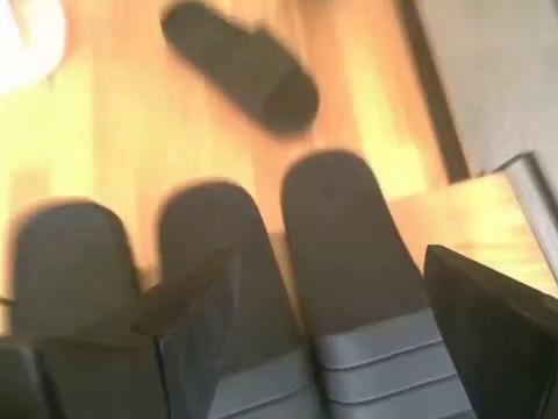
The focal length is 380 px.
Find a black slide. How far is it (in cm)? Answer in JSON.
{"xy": [240, 56], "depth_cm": 44.3}
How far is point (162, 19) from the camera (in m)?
0.485
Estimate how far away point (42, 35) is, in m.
0.463
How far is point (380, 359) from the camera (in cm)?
21.9
